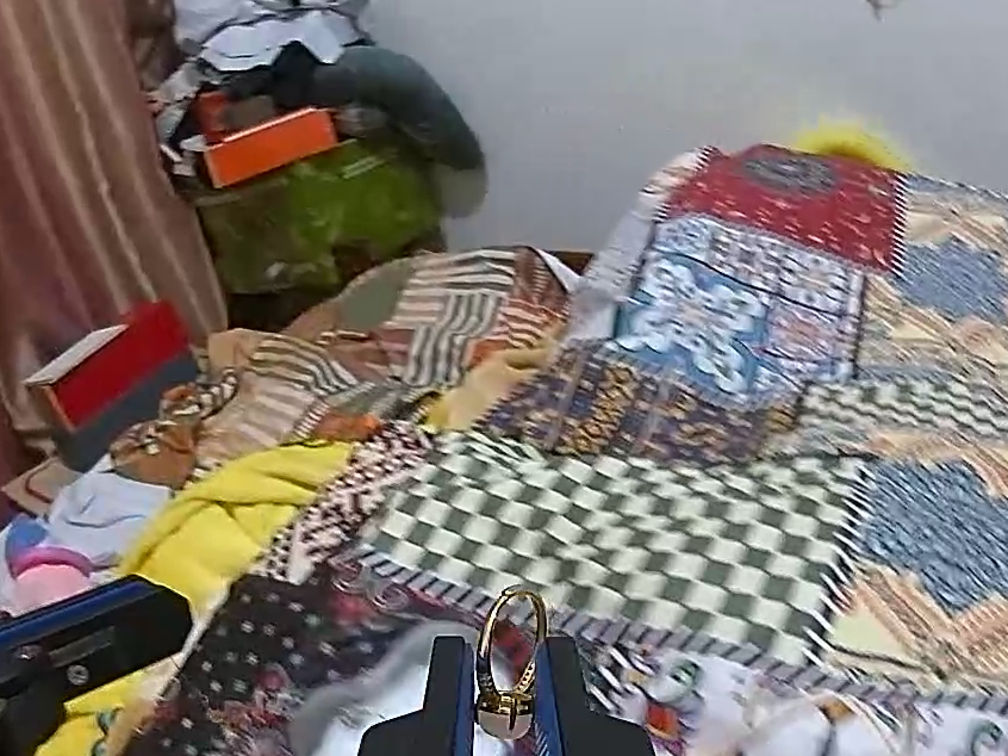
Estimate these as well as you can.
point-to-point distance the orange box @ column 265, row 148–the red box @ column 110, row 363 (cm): 60.7
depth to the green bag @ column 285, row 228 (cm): 152.9
